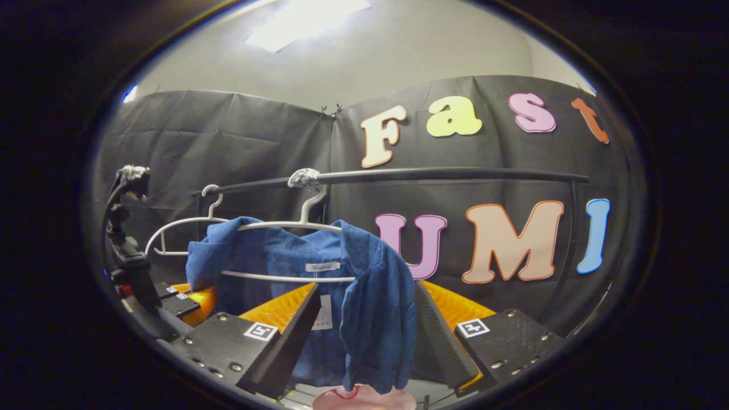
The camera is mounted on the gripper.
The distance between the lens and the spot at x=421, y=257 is 59.9cm.
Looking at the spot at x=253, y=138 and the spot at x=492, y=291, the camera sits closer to the spot at x=492, y=291.
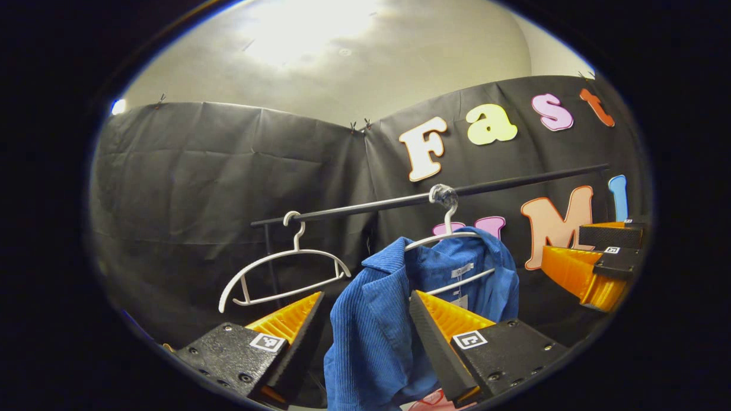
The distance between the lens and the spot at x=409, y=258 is 24.0cm.
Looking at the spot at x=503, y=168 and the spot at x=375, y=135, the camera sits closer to the spot at x=503, y=168.
